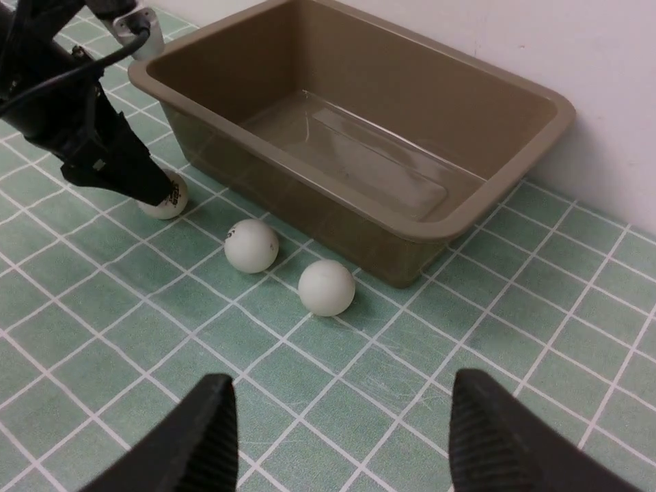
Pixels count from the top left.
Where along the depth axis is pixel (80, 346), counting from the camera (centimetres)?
41.2cm
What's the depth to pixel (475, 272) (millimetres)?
488mm
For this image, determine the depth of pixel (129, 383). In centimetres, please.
39.4cm
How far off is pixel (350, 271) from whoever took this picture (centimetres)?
47.9cm
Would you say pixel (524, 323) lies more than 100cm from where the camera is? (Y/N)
N
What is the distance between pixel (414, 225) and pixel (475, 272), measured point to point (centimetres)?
12.2cm
